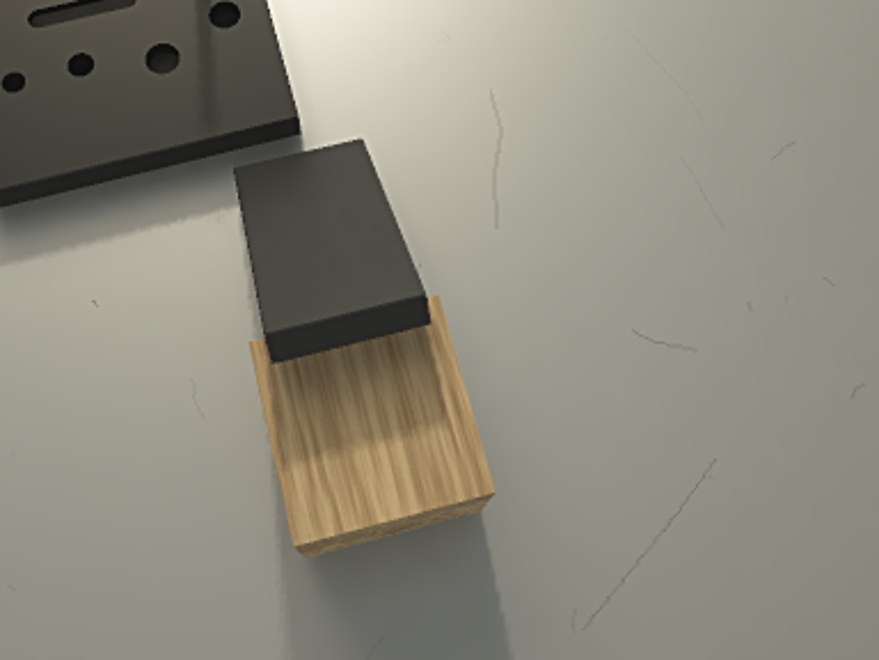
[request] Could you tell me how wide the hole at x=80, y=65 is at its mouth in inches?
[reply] 0.3
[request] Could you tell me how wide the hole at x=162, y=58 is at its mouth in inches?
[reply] 0.4
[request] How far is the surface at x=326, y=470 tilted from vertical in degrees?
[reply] 90
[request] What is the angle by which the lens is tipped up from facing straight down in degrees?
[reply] 16
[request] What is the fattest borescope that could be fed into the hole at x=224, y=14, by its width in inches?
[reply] 0.4
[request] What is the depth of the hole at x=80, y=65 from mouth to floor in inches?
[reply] 0.3
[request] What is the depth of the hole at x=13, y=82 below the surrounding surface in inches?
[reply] 0.2
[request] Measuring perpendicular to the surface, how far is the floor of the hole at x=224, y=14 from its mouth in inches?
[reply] 0.3
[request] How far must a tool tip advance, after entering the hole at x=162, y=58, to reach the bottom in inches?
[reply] 0.2
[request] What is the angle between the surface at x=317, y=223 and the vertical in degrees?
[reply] 54
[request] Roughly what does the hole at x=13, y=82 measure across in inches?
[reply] 0.3
